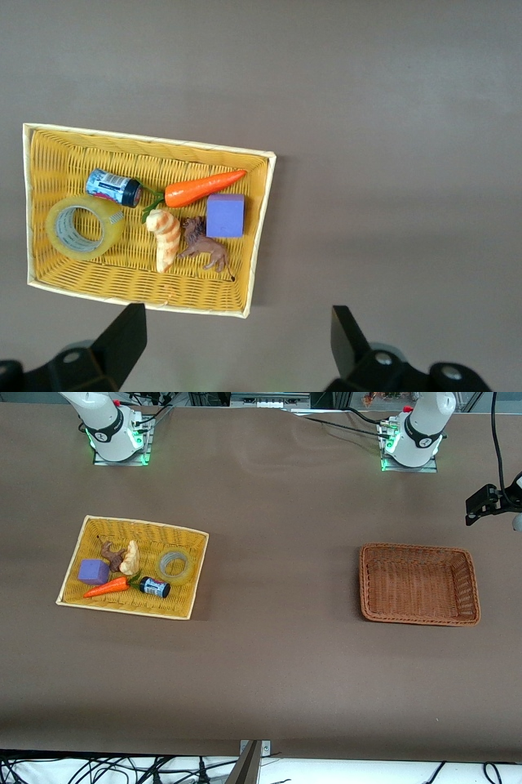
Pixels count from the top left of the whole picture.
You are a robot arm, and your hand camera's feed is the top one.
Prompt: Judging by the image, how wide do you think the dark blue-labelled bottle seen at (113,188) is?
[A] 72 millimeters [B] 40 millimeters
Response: B

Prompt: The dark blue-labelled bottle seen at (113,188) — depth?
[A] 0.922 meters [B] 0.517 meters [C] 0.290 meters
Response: B

